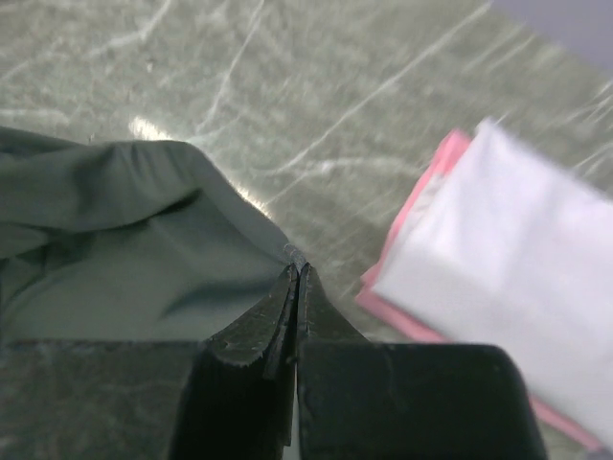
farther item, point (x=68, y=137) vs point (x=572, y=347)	Point (x=68, y=137).
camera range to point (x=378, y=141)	41 centimetres.
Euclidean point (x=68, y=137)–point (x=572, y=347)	55 centimetres.
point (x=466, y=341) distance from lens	33 centimetres.
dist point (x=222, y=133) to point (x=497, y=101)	31 centimetres.
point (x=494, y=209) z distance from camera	36 centimetres.
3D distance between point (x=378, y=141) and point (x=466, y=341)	22 centimetres.
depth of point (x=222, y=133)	41 centimetres.
